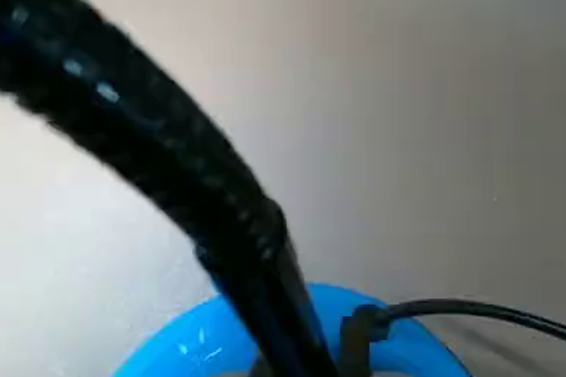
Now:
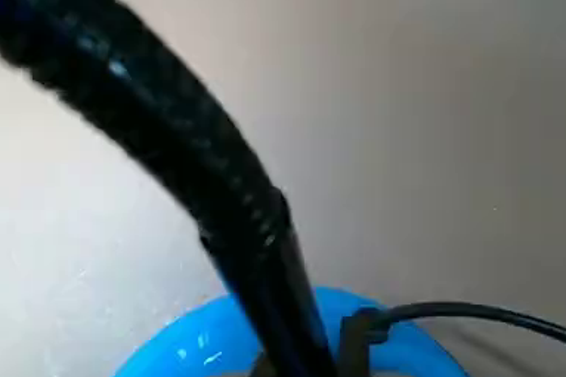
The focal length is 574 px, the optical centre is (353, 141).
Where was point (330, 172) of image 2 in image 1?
[327, 165]
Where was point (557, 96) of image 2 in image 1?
[555, 85]
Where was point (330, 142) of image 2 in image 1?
[326, 136]
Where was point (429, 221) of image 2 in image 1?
[426, 213]
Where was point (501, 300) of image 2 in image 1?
[499, 292]
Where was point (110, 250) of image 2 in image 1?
[109, 248]
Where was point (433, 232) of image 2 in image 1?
[431, 225]
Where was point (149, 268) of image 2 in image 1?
[148, 265]
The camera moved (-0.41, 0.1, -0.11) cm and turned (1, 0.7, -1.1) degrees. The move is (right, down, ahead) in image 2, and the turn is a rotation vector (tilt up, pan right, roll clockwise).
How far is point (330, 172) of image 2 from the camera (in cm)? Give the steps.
Same point in image 1: (327, 165)
Lens distortion: small
Without the rotation = (327, 165) rotated by (-1, -0.7, 1.1) degrees = (319, 174)
Disparity in x = 319 − 330 = -11 px
Pixels from centre = 319 − 353 = -34 px
Depth = (focal length × move right − pixels from centre × move ahead) / disparity = (574 × (-0.41) − (-34) × (-0.11)) / (-11) = (-235.34 − 3.74) / (-11) = -239.08 / (-11) = 21.7 cm
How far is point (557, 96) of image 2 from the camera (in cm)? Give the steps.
Same point in image 1: (555, 85)
Lens distortion: small
Without the rotation = (555, 85) rotated by (-1, -0.7, 1.1) degrees = (548, 99)
Disparity in x = 548 − 557 = -9 px, too small to triangulate
Estimated depth ≈ 21.8 cm
